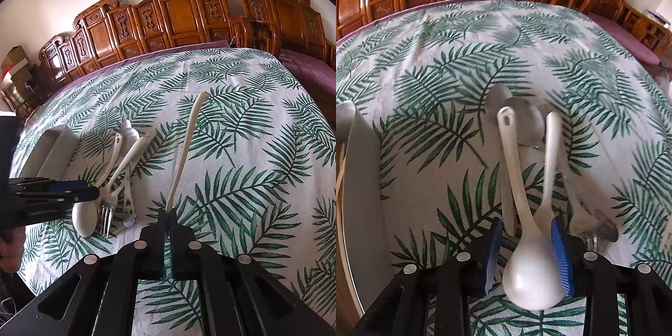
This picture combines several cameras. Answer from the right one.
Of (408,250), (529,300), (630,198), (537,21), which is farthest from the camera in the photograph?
(537,21)

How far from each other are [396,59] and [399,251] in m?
0.267

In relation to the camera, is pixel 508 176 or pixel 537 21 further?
pixel 537 21

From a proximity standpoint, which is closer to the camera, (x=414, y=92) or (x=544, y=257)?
(x=544, y=257)

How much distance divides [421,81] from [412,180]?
129 mm

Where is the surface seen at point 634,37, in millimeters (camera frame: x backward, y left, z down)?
(-712, -788, -869)

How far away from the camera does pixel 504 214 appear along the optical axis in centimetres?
13.9

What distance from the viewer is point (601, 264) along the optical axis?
61mm

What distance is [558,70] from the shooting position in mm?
223

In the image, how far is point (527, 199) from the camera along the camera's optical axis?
14.6 centimetres

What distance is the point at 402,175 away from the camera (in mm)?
144

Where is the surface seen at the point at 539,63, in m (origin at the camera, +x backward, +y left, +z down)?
(-0.226, -0.046, -0.150)

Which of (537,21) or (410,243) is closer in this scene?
(410,243)

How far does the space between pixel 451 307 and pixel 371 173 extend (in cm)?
12.8

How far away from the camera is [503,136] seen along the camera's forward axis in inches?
6.14

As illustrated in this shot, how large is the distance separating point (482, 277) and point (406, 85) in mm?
223

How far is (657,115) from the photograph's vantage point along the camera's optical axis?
0.227 m

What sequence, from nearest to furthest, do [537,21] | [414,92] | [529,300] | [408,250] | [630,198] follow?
[529,300] → [408,250] → [630,198] → [414,92] → [537,21]

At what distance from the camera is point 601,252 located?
13.1 centimetres

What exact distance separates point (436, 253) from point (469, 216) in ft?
0.132

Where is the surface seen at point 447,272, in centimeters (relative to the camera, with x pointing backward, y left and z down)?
(-6.6, 2.6, 4.4)

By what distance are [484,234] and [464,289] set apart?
0.070 meters

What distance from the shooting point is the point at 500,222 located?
0.377 ft
